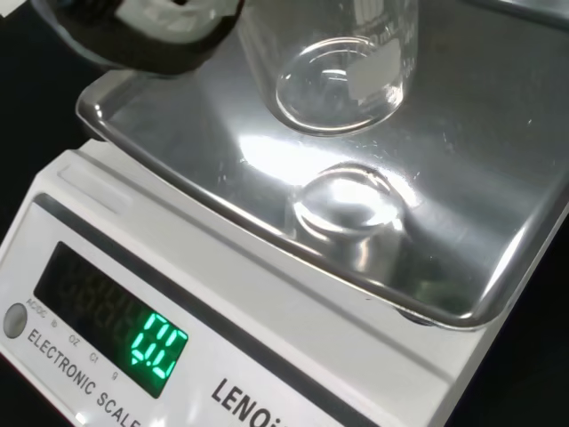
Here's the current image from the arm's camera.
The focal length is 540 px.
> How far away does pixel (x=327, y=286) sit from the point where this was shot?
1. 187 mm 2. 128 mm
1. 187 mm
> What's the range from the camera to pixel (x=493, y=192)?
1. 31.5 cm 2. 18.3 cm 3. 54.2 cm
2. 18.3 cm
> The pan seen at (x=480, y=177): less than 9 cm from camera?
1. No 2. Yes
1. No
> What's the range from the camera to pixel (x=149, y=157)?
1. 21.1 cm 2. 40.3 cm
1. 21.1 cm
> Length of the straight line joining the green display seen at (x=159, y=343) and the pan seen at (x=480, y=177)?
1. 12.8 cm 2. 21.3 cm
1. 12.8 cm
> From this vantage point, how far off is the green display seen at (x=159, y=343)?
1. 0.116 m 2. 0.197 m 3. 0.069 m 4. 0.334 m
2. 0.197 m
